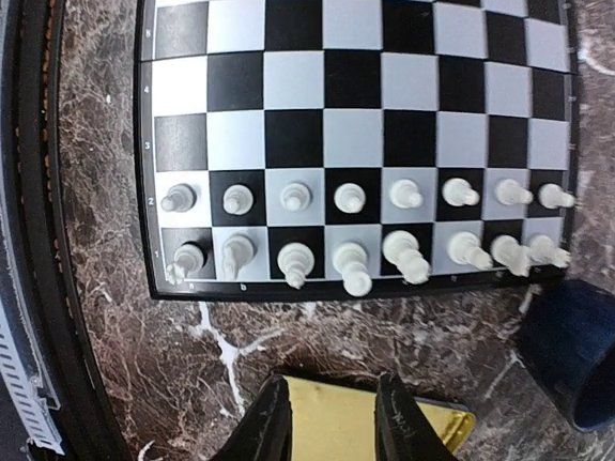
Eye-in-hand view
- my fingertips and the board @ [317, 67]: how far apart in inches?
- 6.1 inches
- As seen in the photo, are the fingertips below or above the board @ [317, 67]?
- below
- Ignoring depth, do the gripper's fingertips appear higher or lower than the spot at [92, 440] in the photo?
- higher
